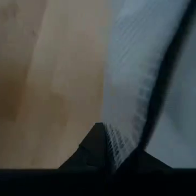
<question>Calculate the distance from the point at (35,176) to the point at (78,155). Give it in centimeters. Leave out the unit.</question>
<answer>3.1</answer>
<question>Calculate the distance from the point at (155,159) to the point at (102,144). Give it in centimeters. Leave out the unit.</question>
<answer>2.2</answer>
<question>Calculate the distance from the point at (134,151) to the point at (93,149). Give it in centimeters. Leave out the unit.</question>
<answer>1.6</answer>
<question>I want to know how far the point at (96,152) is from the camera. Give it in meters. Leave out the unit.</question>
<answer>0.067</answer>
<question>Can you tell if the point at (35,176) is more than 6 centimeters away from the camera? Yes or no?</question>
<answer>No.</answer>
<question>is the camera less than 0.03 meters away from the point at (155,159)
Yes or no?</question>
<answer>No.</answer>
